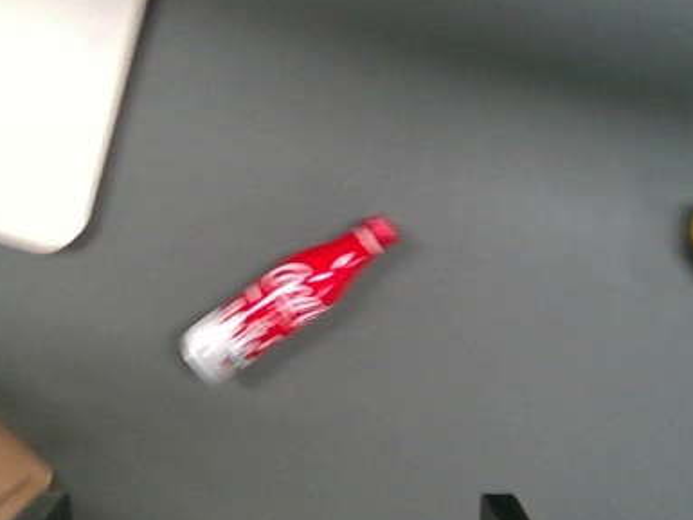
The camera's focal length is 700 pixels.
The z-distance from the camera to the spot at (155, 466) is 0.61m.
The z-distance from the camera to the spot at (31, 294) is 0.60m.
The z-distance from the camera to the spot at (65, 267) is 0.60m.
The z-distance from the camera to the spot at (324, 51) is 0.58m.
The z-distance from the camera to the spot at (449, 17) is 0.58m.
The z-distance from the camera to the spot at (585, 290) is 0.59m.
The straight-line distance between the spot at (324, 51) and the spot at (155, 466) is 0.39m.
